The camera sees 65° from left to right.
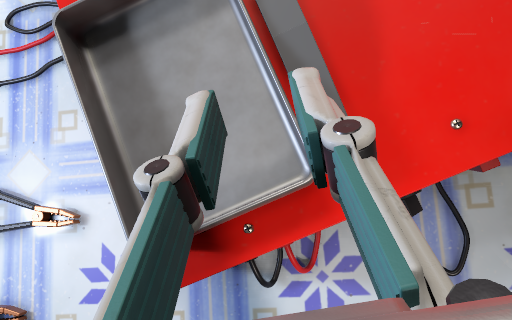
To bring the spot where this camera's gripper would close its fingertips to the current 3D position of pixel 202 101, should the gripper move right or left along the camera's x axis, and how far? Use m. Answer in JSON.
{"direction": "left", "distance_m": 0.023}

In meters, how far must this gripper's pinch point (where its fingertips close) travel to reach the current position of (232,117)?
0.09

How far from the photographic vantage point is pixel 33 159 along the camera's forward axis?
1.458 ft

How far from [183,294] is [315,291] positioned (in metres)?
0.13

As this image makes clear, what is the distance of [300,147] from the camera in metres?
0.25

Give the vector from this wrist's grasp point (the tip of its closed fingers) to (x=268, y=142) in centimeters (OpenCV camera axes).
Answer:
(0.8, 0.5, 8.4)

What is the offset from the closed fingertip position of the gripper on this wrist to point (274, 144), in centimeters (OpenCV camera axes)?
(1.1, 0.6, 8.3)

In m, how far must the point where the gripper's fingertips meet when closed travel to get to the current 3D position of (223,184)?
0.09

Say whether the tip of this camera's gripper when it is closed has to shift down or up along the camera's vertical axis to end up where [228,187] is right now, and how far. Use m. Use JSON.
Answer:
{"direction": "down", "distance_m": 0.034}

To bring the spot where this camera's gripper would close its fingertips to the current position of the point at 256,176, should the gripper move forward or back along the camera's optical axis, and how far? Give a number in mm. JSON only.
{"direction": "forward", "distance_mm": 82}

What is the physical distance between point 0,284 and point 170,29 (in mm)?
346

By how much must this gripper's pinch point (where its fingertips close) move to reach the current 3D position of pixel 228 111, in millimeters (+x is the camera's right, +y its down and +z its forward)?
(-18, -15, 91)

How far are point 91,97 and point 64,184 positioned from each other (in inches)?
8.12

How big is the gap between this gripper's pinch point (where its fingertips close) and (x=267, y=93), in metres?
0.09

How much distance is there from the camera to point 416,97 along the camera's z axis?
9.81 inches

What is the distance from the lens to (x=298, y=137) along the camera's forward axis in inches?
9.57

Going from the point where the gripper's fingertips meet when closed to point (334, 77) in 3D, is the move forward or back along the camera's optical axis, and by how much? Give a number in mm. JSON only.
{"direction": "forward", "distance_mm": 87}

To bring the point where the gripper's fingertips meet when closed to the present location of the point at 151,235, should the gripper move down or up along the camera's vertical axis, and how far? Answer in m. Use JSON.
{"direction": "down", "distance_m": 0.036}

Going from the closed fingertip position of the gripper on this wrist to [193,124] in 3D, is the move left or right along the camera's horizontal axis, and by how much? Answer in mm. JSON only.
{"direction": "left", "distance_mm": 24}

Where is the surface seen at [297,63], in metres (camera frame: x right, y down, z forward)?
(0.025, -0.059, 0.244)
